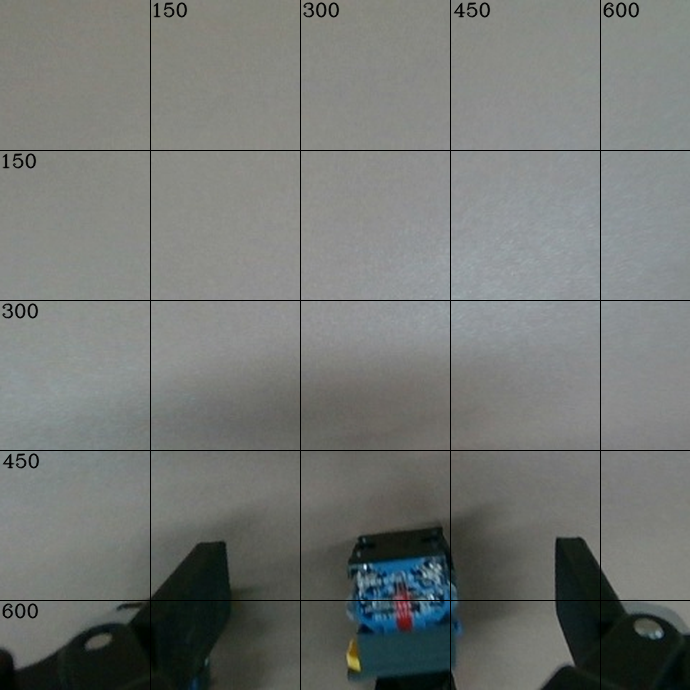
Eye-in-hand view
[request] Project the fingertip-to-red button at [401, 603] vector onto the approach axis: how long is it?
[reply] 1.1 cm
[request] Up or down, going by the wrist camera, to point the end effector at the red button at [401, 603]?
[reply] Down
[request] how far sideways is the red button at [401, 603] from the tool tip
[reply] 0.2 cm to the right
